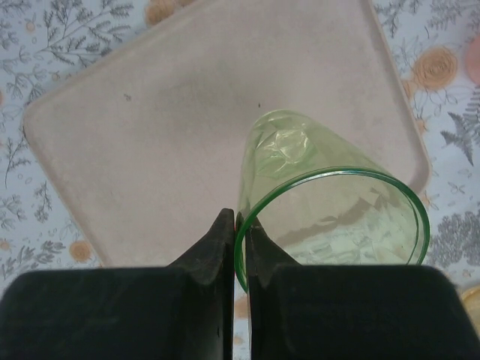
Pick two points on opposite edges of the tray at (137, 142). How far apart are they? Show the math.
Physical size ≈ 39.9 cm
Edge pixels: (45, 171), (395, 71)
Size in the image = √((395 - 45)² + (171 - 71)²) = 364 px
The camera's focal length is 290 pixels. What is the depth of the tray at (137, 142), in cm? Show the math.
Depth = focal length · physical size / size in the image = 290 · 39.9 / 364 = 31.8 cm
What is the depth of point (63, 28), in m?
0.31
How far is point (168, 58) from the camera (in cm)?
30.1
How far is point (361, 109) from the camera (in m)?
0.29
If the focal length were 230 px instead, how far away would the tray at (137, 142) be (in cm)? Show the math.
Depth = focal length · physical size / size in the image = 230 · 39.9 / 364 = 25.2 cm
